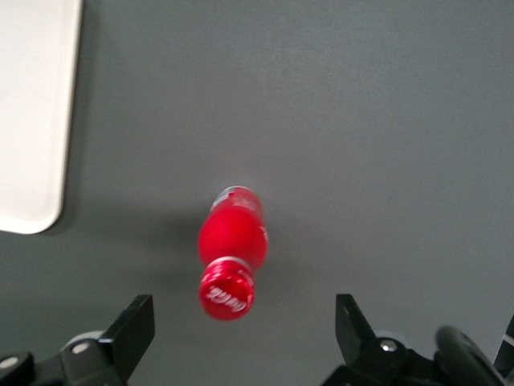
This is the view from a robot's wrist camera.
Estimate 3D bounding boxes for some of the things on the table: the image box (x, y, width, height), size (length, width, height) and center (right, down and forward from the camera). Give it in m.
1. red bottle: [198, 187, 70, 133]; [0.044, 0.039, 0.183]; [-0.017, 0.024, 0.239] m

